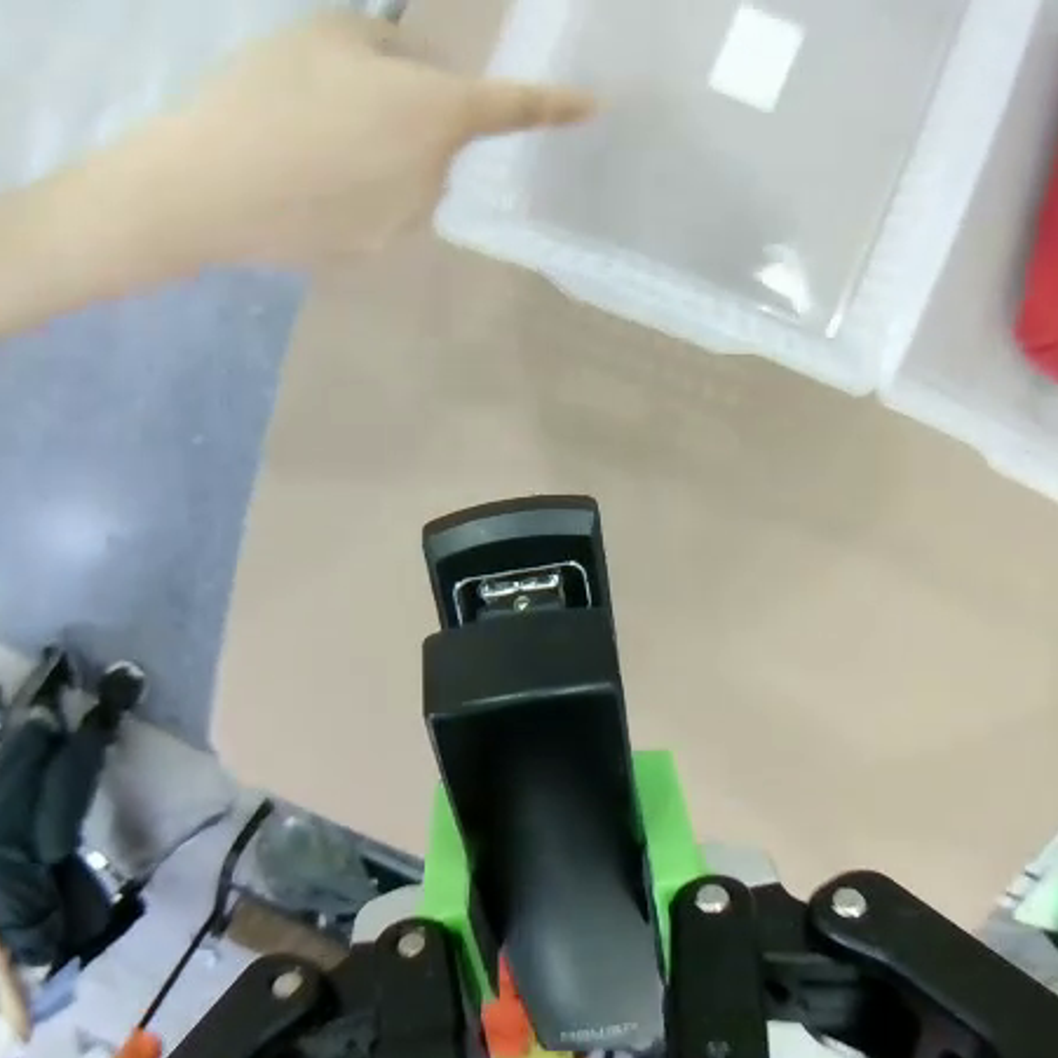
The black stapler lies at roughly eleven centimetres from the camera.
